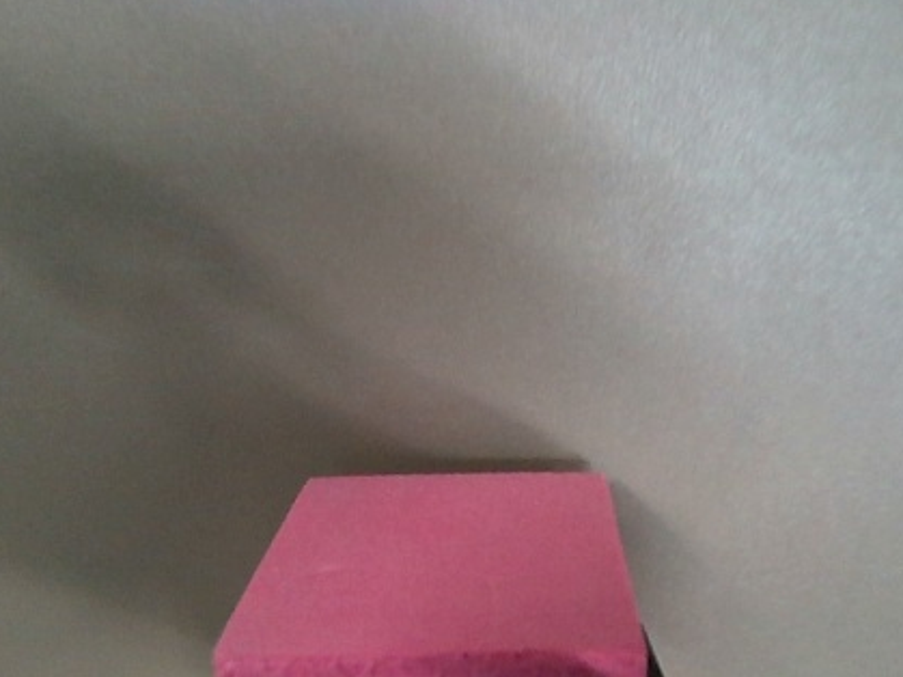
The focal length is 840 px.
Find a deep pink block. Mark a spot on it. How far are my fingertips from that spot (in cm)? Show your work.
Where the fingertips would meet: at (452, 656), depth ≈ 16.4 cm
Deep pink block: at (432, 650), depth ≈ 10.9 cm
Forward = object depth − fingertip depth = 10.9 − 16.4 = -5.5 cm
Right of the fingertips ≈ 0.1 cm
Down from the fingertips ≈ -2.1 cm
Total distance = √(forward² + right² + down²) = √((-5.5)² + 0.1² + (-2.1)²) = 5.9 cm
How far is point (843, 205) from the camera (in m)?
0.157
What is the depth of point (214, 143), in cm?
15.7
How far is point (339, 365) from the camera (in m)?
0.167
